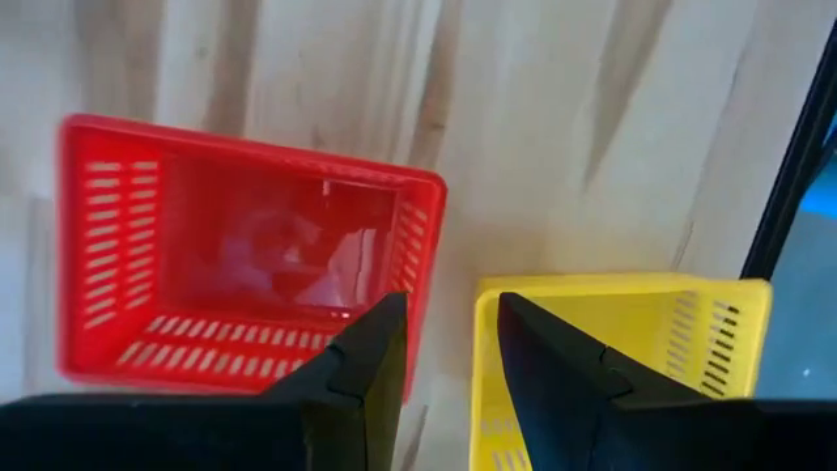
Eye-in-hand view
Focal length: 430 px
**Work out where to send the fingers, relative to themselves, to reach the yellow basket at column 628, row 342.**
right: 0.121m, down: 0.097m and forward: 0.134m

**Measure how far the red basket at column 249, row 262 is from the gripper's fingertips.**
0.165m

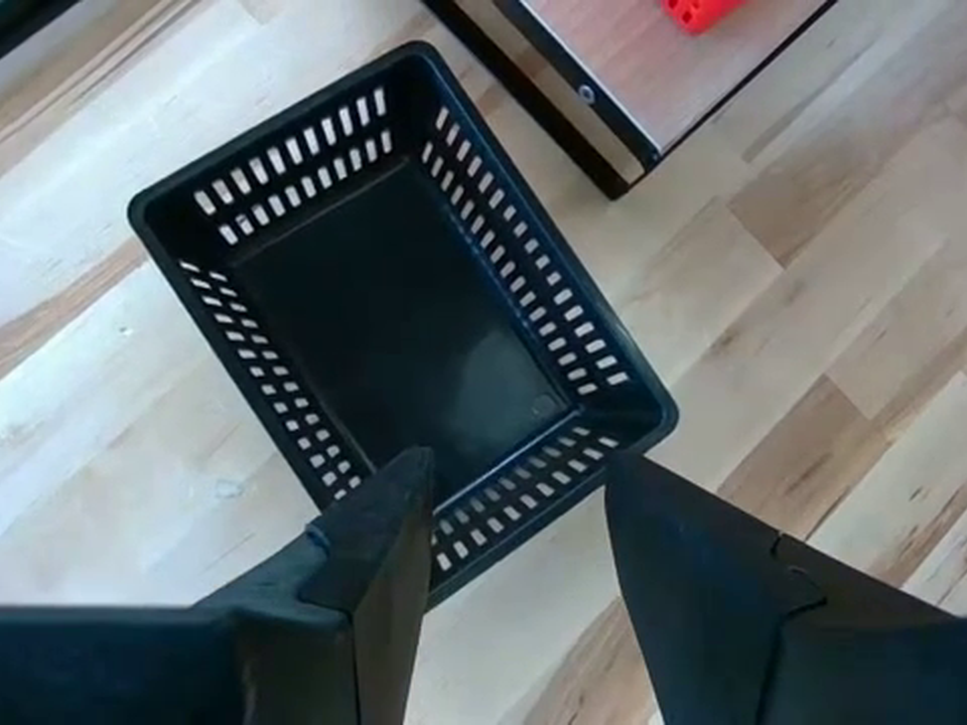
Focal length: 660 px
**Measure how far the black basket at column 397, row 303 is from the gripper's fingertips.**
0.160m

